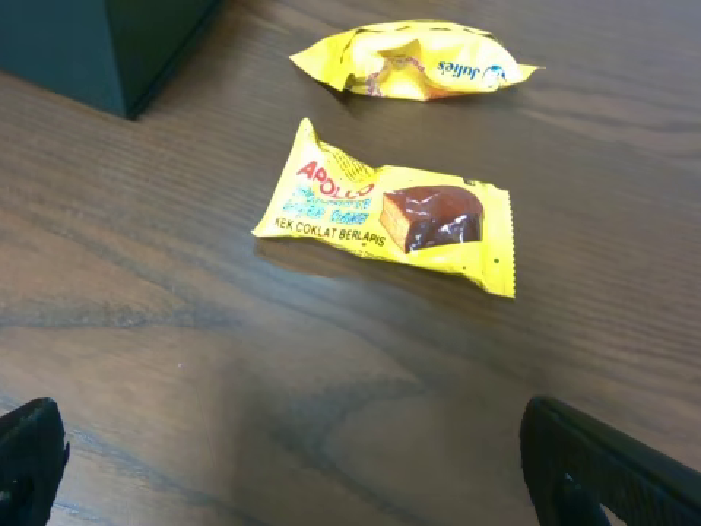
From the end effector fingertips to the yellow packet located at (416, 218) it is 0.13m.
